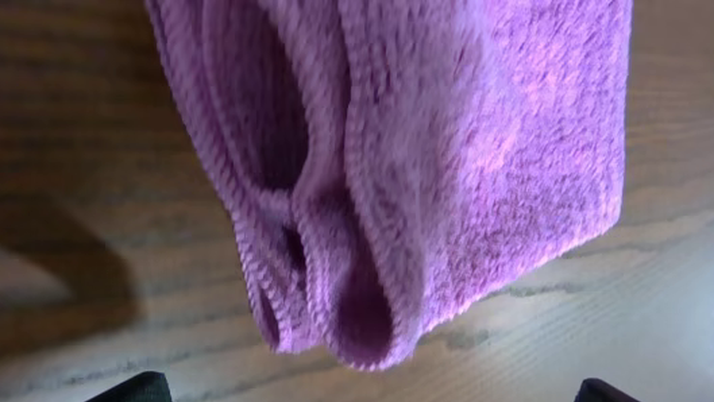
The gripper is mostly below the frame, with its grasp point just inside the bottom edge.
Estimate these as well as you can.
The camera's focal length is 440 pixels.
Looking down the gripper's axis, the fingertips are behind the purple cloth located at column 405, row 123 by 2.1 cm.
From the wrist cam's viewpoint, getting the tool on the purple cloth located at column 405, row 123 means going up.
The side offset from the fingertips to the purple cloth located at column 405, row 123 works out to 0.9 cm right.
